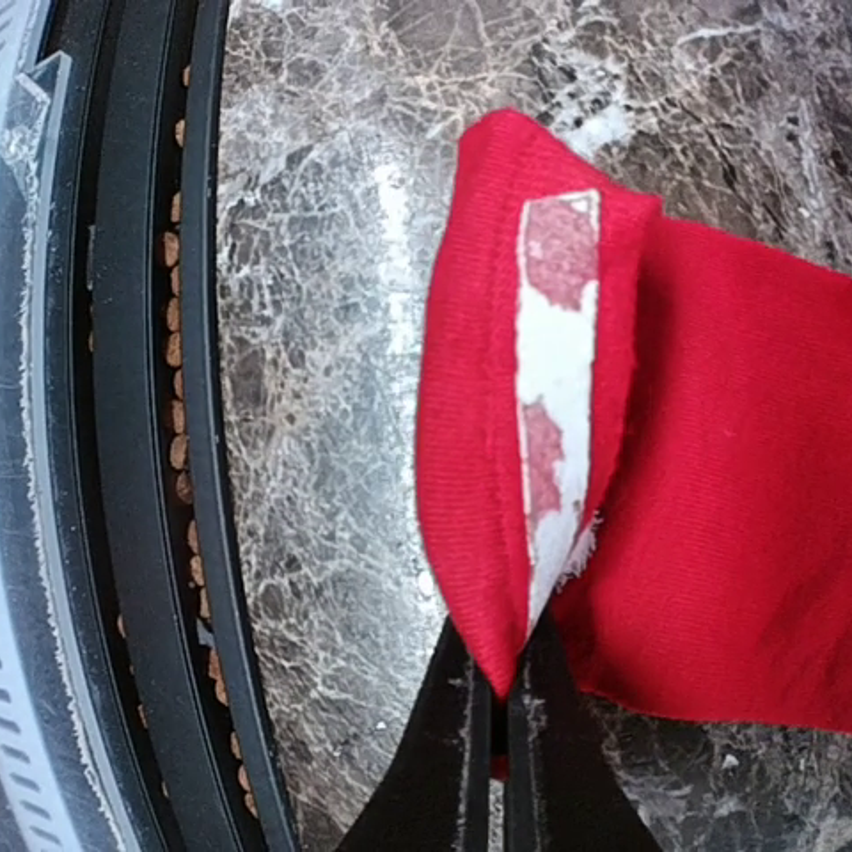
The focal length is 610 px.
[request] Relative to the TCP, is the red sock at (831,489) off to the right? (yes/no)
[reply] yes
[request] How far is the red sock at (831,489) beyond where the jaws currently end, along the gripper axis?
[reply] Around 19 mm to go.
